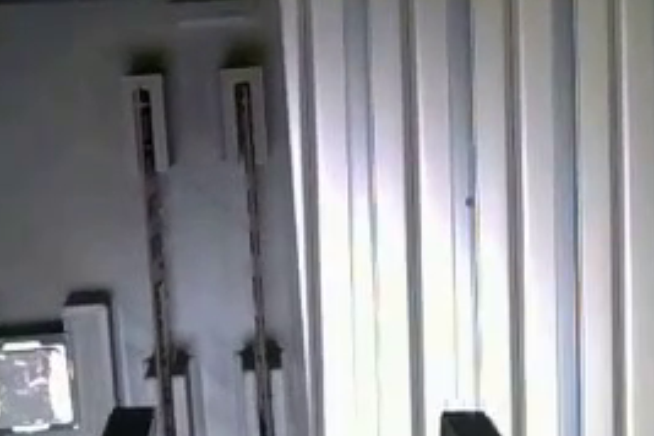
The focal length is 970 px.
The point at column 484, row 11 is 0 mm above the tabletop.
